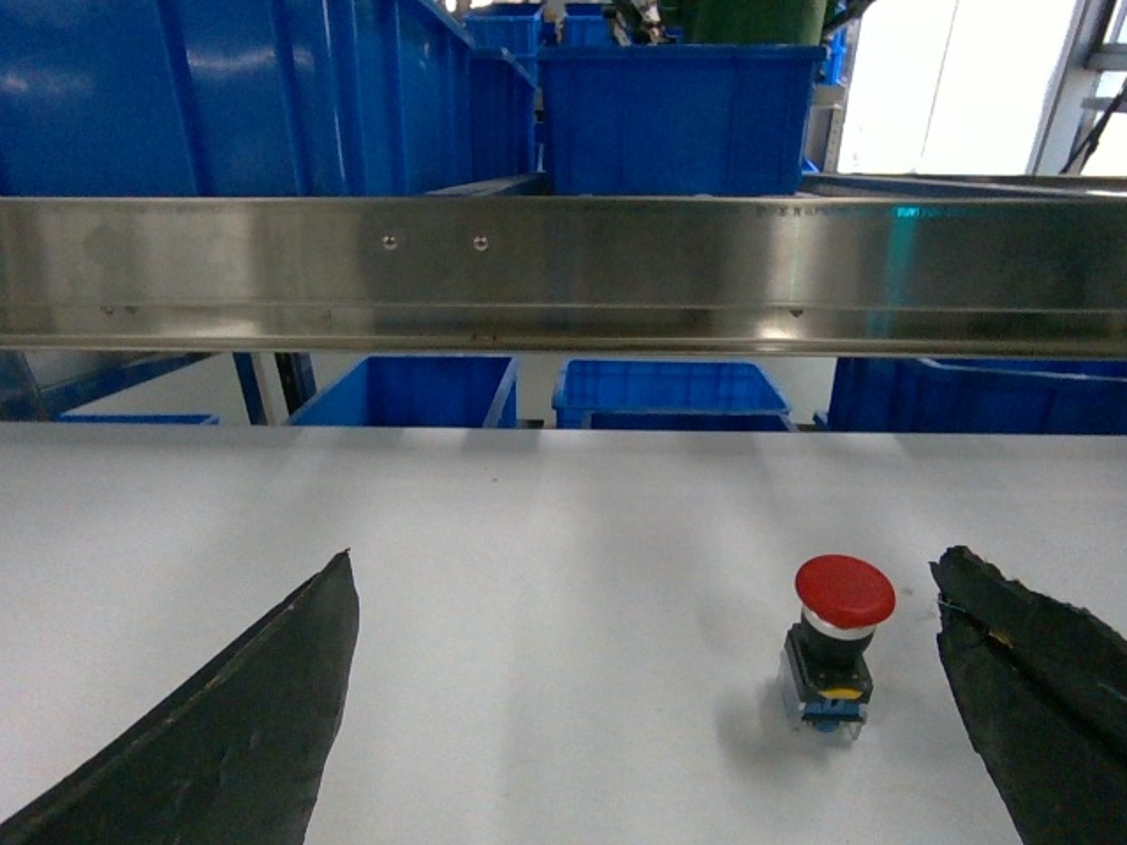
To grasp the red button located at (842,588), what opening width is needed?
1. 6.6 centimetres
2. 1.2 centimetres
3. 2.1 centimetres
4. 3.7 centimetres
4. 3.7 centimetres
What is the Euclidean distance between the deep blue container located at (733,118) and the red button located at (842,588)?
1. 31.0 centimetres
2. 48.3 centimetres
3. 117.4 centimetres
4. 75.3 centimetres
4. 75.3 centimetres
